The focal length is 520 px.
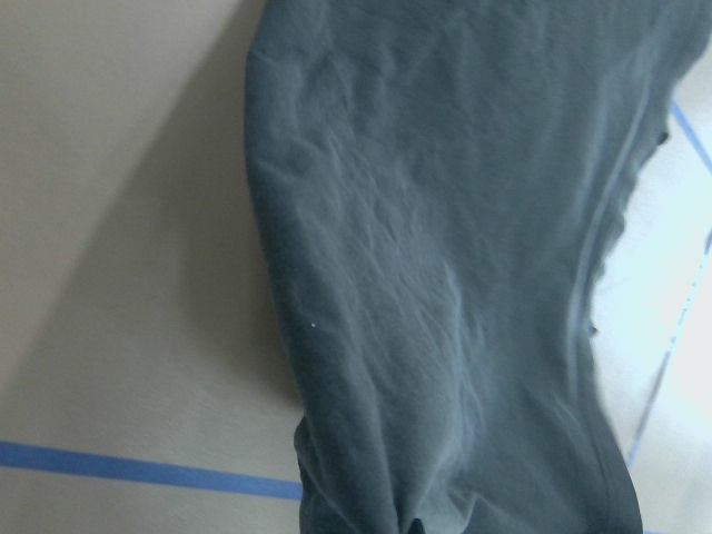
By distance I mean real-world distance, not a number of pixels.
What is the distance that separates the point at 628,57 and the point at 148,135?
14.15 inches

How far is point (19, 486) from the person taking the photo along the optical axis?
8.26 inches

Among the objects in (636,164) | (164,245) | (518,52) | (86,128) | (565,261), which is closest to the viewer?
(86,128)

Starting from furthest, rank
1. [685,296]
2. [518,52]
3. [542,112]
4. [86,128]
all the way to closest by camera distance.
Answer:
[685,296], [542,112], [518,52], [86,128]

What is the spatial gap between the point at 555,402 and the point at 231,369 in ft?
0.795

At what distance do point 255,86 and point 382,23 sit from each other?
0.247ft

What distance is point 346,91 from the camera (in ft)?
0.816

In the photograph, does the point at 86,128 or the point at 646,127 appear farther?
the point at 646,127

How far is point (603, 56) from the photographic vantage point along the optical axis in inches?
14.59

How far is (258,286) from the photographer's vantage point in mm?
254

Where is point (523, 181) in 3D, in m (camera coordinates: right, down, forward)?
(0.107, -0.057, 0.332)

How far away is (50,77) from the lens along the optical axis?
0.191m

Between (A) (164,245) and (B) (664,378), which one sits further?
(B) (664,378)

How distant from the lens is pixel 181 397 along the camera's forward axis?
0.795 feet

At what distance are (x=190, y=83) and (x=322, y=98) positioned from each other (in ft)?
0.191

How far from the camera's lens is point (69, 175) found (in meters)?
0.200

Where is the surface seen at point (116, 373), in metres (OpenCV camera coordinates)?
(-0.104, 0.045, 0.223)

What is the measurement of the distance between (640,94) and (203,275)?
1.216 feet

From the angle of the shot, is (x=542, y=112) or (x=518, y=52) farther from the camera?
(x=542, y=112)

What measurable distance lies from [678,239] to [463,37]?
1.176ft

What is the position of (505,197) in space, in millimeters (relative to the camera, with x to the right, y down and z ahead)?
(94, -46, 325)

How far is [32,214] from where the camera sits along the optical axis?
0.195 meters

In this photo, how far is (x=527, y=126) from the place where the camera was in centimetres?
33.0
